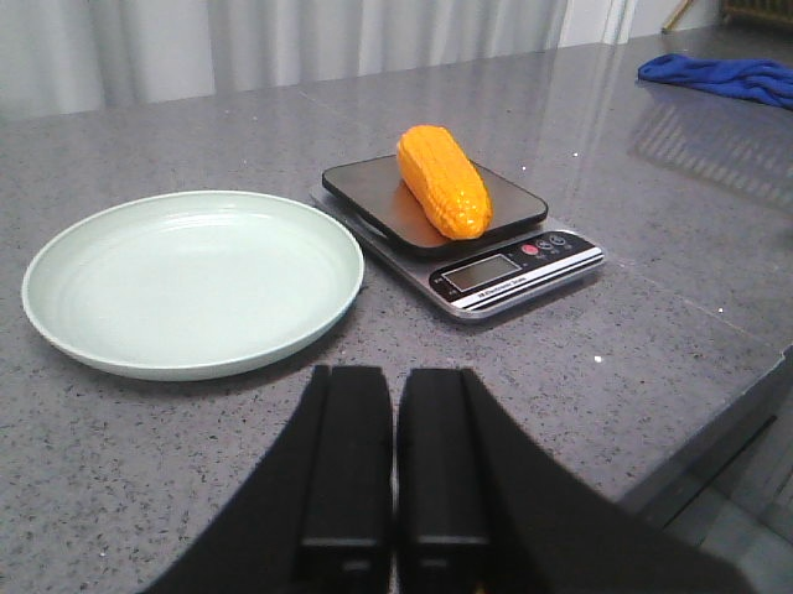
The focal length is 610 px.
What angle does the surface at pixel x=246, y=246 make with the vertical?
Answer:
Approx. 86°
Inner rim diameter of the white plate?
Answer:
Approx. 192 mm
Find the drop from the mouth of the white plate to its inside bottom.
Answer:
Approx. 22 mm
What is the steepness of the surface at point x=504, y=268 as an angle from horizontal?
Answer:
Approx. 2°
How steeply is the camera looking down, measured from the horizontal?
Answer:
Approx. 35°
